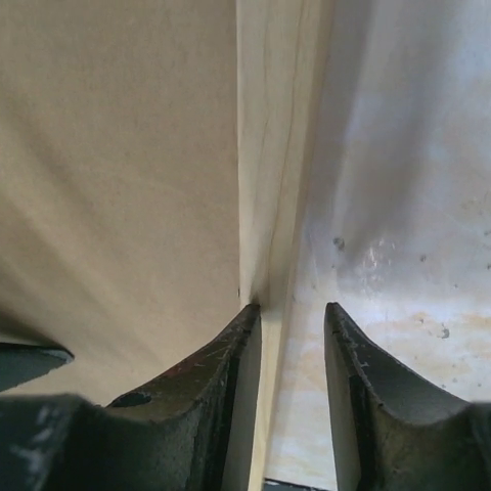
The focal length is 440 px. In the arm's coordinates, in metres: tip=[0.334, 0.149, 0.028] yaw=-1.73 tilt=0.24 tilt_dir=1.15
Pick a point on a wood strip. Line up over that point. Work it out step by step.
Wood strip: at (283, 28)
Where the gripper would land: (300, 282)
Error right in the image: about -0.003 m
Error up in the image: about 0.088 m
Image right, in the arm's axes = (cos(yaw), sin(yaw)) = (cos(-1.73), sin(-1.73)) = (-0.159, -0.987)
Image up, in the arm's axes = (-sin(yaw), cos(yaw)) = (0.987, -0.159)
Move = error right * image right + error up * image up = -0.003 * (-0.159, -0.987) + 0.088 * (0.987, -0.159) = (0.087, -0.011) m
Target = tip + move = (0.334, 0.149) + (0.087, -0.011) = (0.421, 0.138) m
Distance to move = sqrt(0.087^2 + (-0.011)^2) = 0.088 m
Lined up before moving (within 0.02 m)? 0.088 >= 0.02, so no
